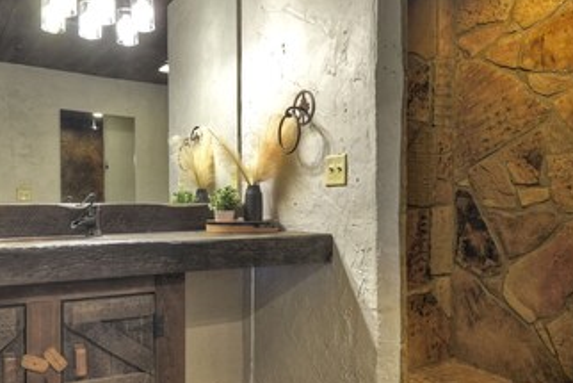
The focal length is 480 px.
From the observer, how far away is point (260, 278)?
2.31 m

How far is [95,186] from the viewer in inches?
80.4

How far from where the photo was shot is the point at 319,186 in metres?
1.95

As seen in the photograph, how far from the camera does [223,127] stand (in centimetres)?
239

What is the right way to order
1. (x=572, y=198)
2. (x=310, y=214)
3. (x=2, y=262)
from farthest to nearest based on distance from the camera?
(x=572, y=198) → (x=310, y=214) → (x=2, y=262)

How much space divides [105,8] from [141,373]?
60.7 inches

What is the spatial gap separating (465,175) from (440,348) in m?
0.96

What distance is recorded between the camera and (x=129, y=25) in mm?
2202

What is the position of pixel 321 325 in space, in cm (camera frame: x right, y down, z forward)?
(13, 54, 195)

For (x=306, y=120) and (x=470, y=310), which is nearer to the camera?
(x=306, y=120)

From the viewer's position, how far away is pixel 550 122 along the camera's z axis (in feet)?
7.99

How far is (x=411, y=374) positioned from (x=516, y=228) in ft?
3.02

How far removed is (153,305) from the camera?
1615 mm

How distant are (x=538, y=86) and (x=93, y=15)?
84.1 inches

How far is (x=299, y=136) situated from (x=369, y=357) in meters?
0.91

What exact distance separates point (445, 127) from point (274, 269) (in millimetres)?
1278

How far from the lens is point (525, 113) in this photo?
2.52 meters

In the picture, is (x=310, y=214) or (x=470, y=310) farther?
(x=470, y=310)

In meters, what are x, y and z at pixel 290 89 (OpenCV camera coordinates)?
(0.01, -0.43, 2.08)

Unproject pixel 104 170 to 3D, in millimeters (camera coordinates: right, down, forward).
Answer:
(-816, -93, 2087)

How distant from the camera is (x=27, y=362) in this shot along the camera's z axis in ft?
4.56

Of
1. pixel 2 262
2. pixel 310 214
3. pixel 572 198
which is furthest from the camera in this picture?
pixel 572 198
